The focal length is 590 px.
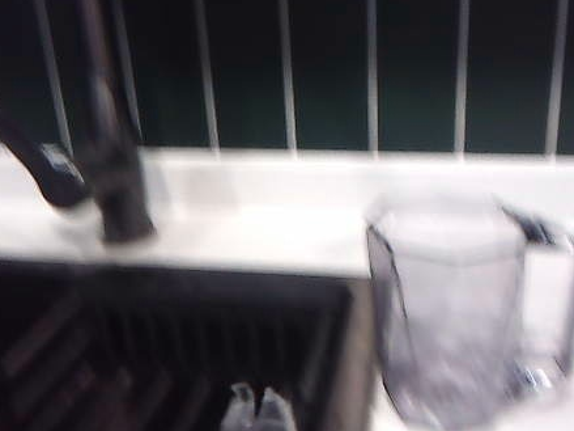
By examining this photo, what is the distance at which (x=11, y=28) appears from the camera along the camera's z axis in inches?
22.64

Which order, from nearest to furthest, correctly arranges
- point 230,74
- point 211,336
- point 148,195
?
point 211,336 → point 230,74 → point 148,195

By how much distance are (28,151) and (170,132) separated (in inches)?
6.05

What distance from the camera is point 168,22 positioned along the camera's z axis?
540mm

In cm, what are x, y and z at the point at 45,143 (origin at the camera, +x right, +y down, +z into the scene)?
(-24.6, -7.4, 61.5)

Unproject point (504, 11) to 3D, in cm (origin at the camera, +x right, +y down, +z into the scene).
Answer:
(17.7, -16.7, 47.2)

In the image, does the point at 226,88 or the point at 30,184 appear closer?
the point at 226,88

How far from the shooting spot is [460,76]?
0.50m

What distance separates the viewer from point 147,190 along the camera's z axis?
1.961 ft

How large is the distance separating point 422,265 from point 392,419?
0.303ft

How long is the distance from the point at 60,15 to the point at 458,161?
393mm

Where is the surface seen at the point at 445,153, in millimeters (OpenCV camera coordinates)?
(143, -55, 528)

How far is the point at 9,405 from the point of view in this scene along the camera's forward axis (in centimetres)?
39.3

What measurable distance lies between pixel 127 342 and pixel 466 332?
0.28 meters

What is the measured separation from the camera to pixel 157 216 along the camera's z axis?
592 mm

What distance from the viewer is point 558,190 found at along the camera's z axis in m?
0.51

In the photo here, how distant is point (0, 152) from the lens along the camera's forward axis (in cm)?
63.0

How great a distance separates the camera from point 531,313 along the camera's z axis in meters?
0.40

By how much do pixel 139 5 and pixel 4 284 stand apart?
0.27m

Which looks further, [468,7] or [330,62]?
[330,62]

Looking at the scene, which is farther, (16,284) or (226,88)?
(226,88)

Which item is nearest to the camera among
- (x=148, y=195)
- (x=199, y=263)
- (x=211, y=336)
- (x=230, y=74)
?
(x=211, y=336)

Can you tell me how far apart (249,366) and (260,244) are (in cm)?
11.1
